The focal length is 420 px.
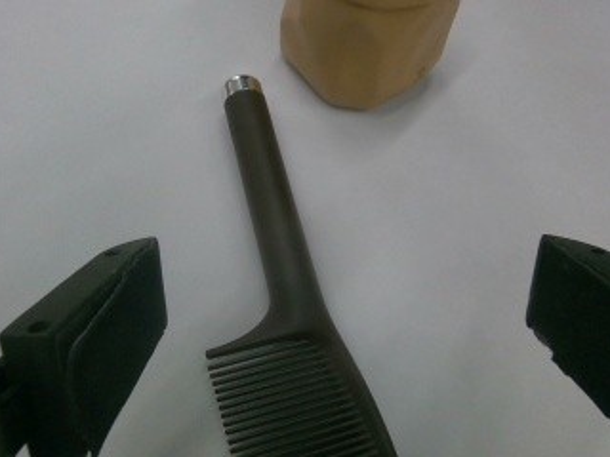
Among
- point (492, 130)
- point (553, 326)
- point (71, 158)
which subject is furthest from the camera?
point (492, 130)

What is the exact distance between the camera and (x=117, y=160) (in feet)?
0.580

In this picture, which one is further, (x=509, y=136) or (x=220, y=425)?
(x=509, y=136)

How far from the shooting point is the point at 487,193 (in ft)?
0.661

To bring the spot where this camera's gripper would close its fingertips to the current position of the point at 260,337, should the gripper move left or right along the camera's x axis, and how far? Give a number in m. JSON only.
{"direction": "left", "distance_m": 0.025}

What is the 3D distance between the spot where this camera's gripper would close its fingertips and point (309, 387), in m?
0.054

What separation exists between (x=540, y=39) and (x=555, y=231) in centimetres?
14.6

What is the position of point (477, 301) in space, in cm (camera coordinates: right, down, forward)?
(7.3, 3.1, 17.4)

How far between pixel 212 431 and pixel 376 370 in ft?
0.203

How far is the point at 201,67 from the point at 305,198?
9.0 centimetres

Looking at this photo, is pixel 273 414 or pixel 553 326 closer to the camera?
pixel 553 326

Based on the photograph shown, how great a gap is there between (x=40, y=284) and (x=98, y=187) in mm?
44

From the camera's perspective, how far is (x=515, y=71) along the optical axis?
0.247 meters

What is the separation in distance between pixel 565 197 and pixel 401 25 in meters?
0.122

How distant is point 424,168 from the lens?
0.662 feet

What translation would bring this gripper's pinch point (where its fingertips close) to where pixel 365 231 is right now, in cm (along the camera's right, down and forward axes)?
(1.6, -0.6, 6.7)

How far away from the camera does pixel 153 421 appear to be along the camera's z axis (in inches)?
5.33

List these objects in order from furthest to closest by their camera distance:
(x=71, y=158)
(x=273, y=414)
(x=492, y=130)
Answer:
(x=492, y=130), (x=71, y=158), (x=273, y=414)

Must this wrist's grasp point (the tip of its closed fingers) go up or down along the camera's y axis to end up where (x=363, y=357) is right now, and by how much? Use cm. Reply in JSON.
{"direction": "down", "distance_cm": 4.1}

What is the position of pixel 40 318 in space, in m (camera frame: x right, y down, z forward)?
(-0.040, 0.014, 0.063)

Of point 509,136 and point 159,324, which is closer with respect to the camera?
point 159,324

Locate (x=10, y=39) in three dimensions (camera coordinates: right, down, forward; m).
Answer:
(-0.142, -0.091, 0.197)

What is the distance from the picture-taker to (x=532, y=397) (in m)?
0.159

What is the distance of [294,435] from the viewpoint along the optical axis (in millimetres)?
133

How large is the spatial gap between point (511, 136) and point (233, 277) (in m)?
0.167

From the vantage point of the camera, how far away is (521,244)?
0.191m

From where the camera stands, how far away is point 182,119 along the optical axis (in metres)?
0.192
